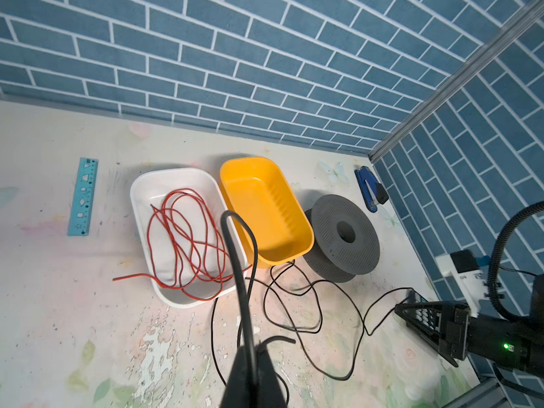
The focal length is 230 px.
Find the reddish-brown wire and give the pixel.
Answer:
(185,190)

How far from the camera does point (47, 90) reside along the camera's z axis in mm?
469

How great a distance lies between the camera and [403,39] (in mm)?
619

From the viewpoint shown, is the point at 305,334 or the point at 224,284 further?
the point at 305,334

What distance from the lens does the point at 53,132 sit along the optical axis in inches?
17.12

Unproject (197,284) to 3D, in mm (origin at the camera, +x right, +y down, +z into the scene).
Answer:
(-141, 141, 409)

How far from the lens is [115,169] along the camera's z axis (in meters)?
0.46

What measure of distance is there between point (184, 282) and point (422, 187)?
0.82 meters

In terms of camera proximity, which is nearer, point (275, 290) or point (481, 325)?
point (481, 325)

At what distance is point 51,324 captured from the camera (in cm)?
29.2

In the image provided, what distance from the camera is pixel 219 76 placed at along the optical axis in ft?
1.82

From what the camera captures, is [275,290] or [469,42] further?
[469,42]

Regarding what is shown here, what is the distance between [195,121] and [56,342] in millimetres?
537

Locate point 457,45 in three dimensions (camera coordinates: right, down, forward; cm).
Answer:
(47.6, -38.2, 68.5)

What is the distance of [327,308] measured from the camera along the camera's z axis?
0.52m

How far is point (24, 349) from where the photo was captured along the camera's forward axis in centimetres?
26.7

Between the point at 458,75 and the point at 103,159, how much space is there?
38.27 inches

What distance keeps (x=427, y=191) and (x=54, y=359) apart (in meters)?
1.01
